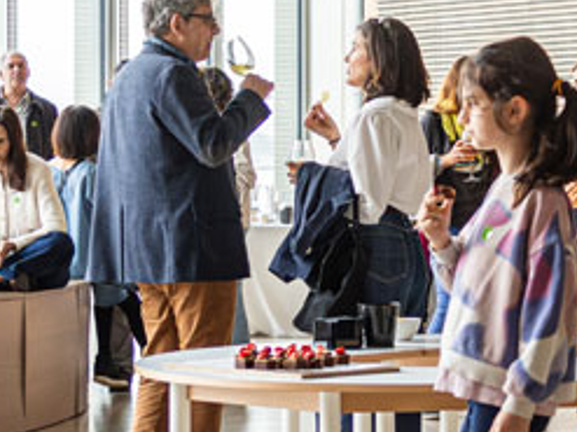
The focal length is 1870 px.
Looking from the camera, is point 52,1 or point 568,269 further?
point 52,1

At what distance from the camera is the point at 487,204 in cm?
332

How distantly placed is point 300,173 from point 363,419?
0.78 meters

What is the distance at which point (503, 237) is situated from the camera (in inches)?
128

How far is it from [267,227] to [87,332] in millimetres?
2548

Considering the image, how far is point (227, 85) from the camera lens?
819 cm

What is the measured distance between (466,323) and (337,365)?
938 millimetres

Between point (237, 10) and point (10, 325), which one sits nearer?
point (10, 325)

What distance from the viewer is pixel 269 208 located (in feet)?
37.2

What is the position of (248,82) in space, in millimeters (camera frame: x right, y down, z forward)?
(-108, -362, 5099)

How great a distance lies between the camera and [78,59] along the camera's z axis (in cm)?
1307

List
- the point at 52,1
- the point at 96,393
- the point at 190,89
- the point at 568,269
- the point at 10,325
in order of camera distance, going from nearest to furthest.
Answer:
the point at 568,269, the point at 190,89, the point at 10,325, the point at 96,393, the point at 52,1

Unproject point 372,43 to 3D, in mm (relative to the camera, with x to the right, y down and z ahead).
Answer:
(232, -476, 5170)

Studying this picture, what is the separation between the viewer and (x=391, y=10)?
16111mm

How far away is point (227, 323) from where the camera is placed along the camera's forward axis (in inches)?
211

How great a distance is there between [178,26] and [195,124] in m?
0.32

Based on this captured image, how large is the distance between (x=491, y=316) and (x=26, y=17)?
32.2ft

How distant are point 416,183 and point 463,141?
0.35 meters

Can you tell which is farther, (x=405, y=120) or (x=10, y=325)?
(x=10, y=325)

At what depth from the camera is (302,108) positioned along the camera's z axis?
50.5ft

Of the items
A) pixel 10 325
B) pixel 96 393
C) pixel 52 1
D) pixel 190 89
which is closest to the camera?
pixel 190 89

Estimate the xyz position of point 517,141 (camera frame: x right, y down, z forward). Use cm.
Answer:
(40, -13, 330)

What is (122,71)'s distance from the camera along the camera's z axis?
17.5 ft
